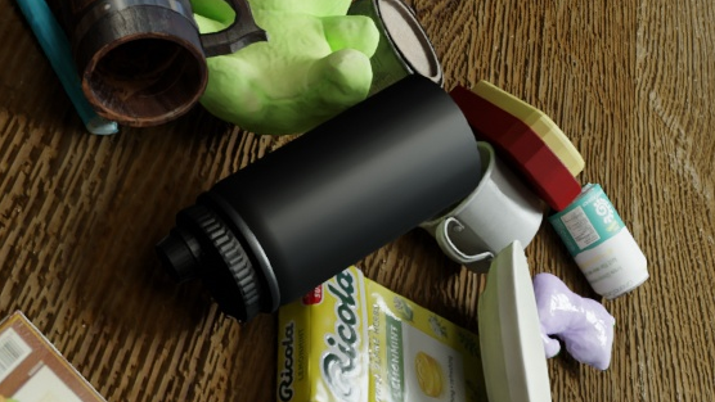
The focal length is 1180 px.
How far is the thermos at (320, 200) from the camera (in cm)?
73.4
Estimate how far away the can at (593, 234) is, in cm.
108.2
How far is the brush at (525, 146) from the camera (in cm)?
95.8
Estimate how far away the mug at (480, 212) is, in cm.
92.0
